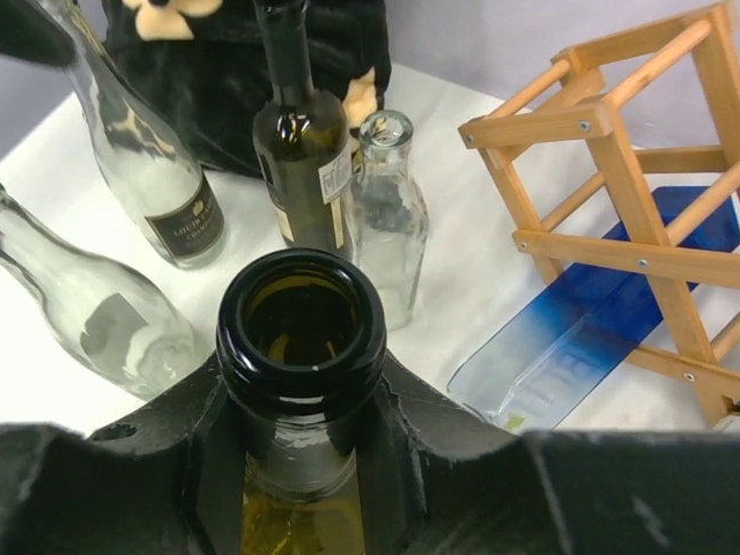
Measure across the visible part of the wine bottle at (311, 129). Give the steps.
Actual span ≈ 7.1 cm
Endpoints: (253, 129), (348, 129)
Span in the image = 348 - 253 = 95 px
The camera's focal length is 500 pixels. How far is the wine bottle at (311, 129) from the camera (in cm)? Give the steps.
Distance from the camera = focal length · actual span / span in the image = 500 · 7.1 / 95 = 37.4 cm
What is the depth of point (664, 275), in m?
0.32
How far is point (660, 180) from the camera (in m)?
0.47
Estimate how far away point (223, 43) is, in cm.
43.5
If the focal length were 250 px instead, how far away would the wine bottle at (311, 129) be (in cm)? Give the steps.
Distance from the camera = focal length · actual span / span in the image = 250 · 7.1 / 95 = 18.7 cm
